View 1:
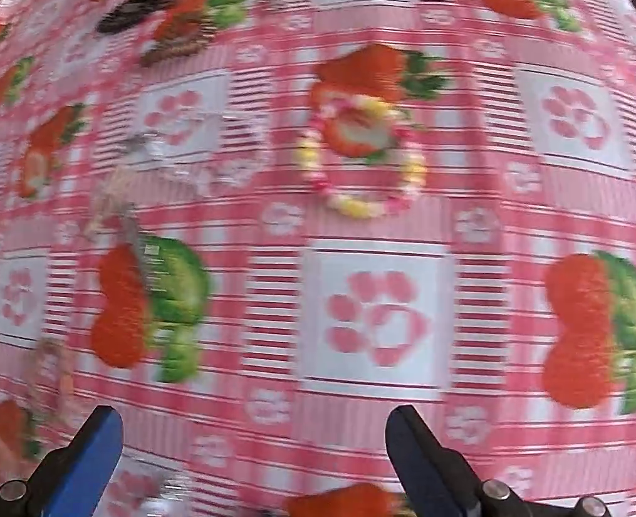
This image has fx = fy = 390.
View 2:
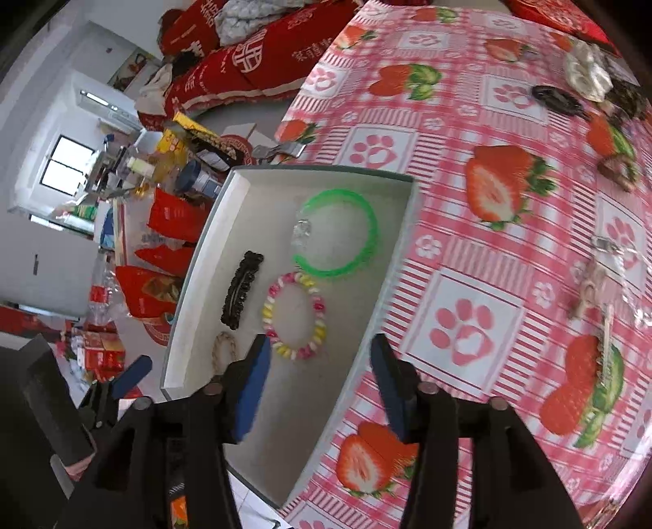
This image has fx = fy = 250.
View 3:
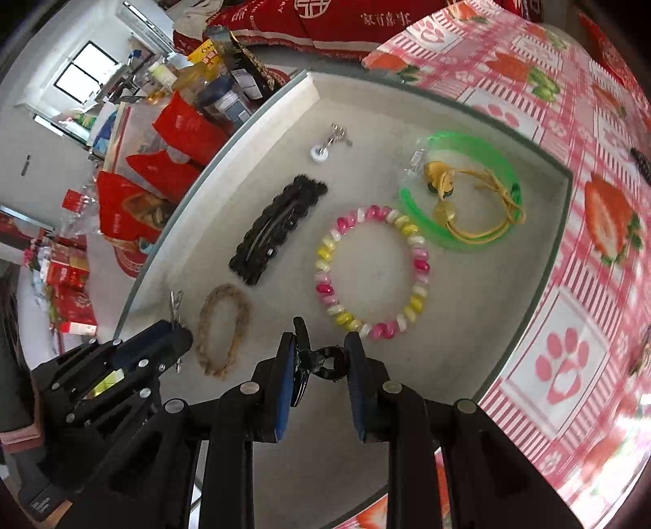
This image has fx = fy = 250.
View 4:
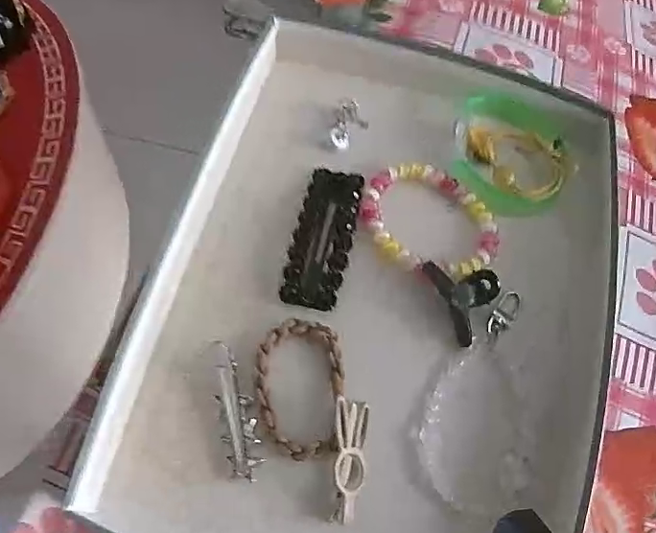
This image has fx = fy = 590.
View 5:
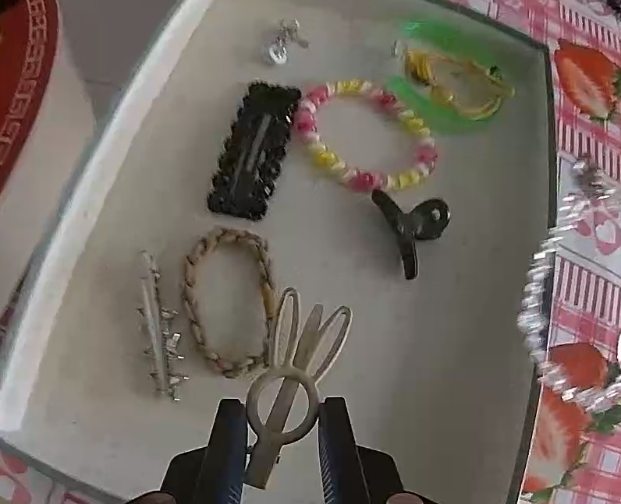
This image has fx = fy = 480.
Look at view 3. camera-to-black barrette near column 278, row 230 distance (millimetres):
149
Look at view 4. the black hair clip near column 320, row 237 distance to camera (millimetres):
287
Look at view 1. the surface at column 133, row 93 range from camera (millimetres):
244
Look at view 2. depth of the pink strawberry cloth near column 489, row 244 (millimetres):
149
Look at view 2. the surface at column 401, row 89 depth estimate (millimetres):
210
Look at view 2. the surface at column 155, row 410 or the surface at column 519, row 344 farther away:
surface at column 519, row 344
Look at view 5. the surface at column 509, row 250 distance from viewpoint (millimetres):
231
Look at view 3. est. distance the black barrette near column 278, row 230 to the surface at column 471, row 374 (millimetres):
135
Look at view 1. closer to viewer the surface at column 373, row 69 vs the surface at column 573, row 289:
surface at column 573, row 289
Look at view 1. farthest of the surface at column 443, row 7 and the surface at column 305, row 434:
surface at column 443, row 7
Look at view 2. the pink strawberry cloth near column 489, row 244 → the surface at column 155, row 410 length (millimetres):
210
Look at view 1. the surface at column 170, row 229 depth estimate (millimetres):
208
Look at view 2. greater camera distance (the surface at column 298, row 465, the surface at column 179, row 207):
surface at column 179, row 207
